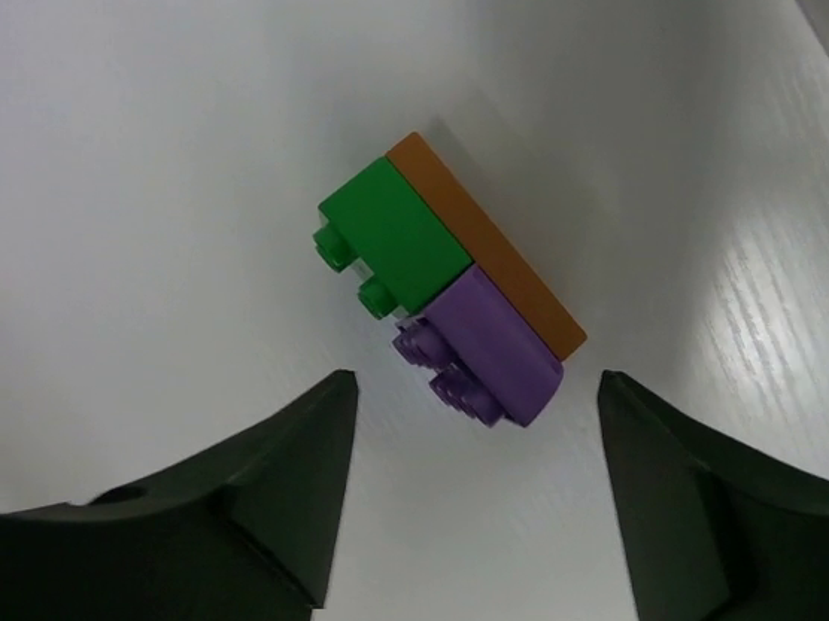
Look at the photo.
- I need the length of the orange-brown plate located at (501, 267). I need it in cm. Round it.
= 6
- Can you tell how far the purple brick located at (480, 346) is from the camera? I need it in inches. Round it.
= 5
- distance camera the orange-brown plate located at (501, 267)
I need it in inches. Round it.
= 5
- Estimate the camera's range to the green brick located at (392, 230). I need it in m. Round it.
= 0.13
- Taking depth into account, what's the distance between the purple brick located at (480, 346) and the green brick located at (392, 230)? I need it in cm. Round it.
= 3
